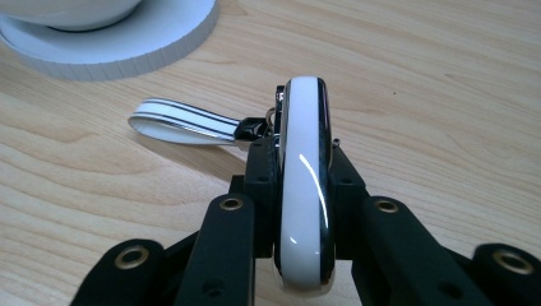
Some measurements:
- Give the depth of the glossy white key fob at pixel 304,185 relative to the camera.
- Around 8.0 cm.
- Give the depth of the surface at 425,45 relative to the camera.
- Around 23.6 cm.
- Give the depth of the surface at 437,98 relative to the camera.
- Around 20.3 cm.
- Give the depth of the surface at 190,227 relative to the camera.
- Around 14.4 cm.
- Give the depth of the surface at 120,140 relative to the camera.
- Around 16.9 cm.
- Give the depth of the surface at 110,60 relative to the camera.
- Around 18.6 cm.
